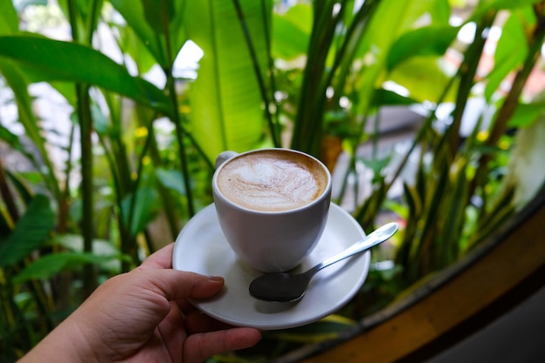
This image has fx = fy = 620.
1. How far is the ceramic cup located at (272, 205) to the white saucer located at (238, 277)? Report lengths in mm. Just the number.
75
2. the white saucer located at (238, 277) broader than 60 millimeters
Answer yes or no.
yes
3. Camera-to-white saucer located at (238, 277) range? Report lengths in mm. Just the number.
483
